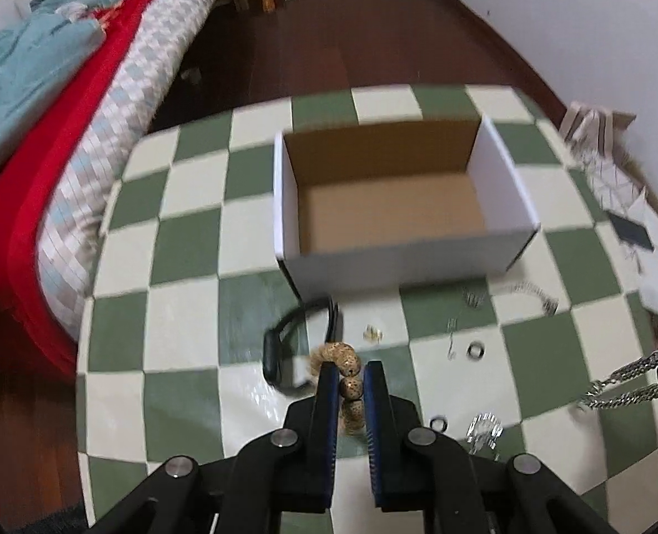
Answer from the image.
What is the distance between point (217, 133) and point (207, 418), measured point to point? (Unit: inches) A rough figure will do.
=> about 13 inches
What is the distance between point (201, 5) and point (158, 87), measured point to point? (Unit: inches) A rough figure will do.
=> about 22 inches
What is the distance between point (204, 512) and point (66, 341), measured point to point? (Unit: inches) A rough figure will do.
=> about 18 inches
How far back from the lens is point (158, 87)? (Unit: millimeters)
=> about 547 millimeters
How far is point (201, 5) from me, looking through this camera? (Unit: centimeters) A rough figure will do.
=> about 80 centimeters
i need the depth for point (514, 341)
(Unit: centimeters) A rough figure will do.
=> about 24 centimeters
